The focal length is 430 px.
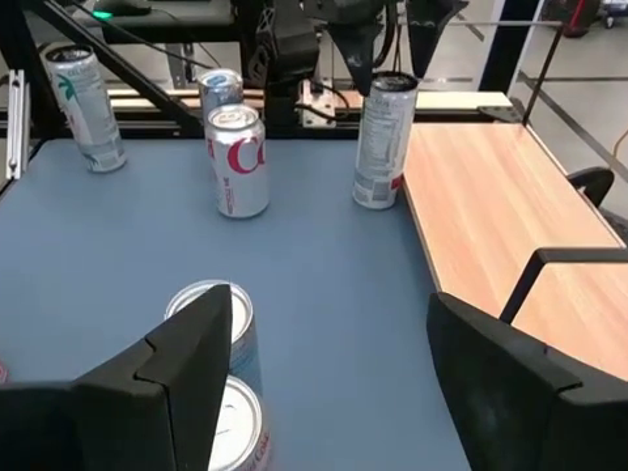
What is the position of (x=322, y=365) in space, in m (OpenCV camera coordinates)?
(0.007, 0.114, 0.371)

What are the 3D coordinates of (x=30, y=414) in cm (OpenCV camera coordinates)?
(-2.4, 1.5, 3.4)

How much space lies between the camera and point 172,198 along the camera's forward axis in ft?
1.79

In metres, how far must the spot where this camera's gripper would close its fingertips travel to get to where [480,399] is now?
0.04

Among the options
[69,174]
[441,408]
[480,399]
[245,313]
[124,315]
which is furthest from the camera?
[69,174]

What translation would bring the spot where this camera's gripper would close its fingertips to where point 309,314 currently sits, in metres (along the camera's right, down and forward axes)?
(-0.011, 0.058, 0.304)

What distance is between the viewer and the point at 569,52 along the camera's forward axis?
11.046 ft

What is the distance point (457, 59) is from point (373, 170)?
303.2 centimetres

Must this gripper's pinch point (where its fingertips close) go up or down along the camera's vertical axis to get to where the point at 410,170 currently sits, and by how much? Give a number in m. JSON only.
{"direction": "up", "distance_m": 0.099}

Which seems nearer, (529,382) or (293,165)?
(529,382)

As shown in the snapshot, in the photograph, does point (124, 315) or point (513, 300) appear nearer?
point (513, 300)

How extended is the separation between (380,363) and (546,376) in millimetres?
323

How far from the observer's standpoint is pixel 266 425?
8.71 inches

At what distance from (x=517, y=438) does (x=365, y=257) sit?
1.331 feet

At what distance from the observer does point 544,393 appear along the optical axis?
6.4 centimetres

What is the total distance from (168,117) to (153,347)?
65.8 centimetres

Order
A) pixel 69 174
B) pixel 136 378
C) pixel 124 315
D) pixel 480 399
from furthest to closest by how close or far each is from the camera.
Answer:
pixel 69 174
pixel 124 315
pixel 480 399
pixel 136 378

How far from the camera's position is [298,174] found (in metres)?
0.59

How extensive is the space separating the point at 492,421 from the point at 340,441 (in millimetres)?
273

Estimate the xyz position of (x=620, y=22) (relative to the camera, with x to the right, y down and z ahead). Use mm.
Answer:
(2797, -1943, 3959)

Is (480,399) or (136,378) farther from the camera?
(480,399)

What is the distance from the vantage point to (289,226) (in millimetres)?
509

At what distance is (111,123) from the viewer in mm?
551

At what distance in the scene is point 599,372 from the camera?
68 millimetres

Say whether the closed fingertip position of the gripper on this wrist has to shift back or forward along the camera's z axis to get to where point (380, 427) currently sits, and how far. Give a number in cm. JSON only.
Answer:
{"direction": "forward", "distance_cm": 22.1}

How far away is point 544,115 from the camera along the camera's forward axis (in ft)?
8.57

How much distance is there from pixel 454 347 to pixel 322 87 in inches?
26.34
